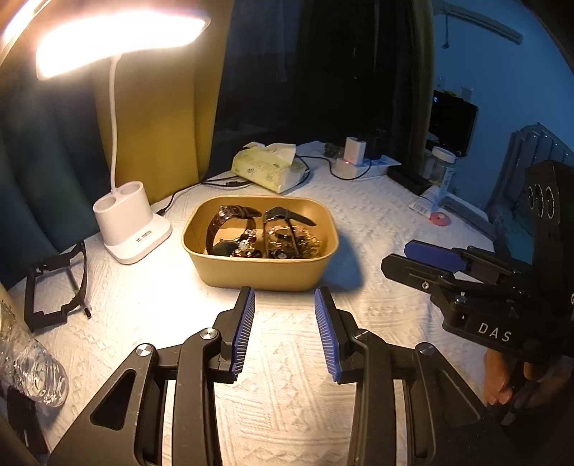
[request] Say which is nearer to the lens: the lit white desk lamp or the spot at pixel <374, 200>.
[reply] Closer: the lit white desk lamp
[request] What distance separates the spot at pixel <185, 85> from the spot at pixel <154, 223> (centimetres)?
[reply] It's about 22.8 cm.
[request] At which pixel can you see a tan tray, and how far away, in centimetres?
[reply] <262, 276>, 21.4 cm
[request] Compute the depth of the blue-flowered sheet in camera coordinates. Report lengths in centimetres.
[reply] I can't spot any blue-flowered sheet.
